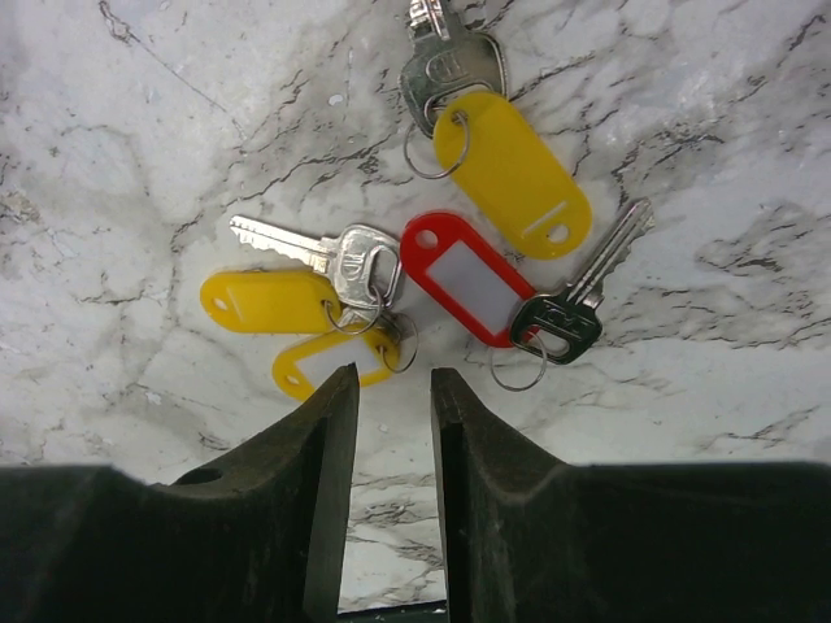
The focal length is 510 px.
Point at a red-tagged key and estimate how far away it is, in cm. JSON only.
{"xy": [446, 256], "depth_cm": 14.1}
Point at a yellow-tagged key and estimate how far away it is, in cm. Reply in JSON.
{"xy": [509, 174], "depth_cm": 12.6}
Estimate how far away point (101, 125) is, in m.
0.142
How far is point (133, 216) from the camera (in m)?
0.156
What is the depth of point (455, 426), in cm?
9.7
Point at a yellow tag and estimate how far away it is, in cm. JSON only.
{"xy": [281, 301], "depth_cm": 15.9}
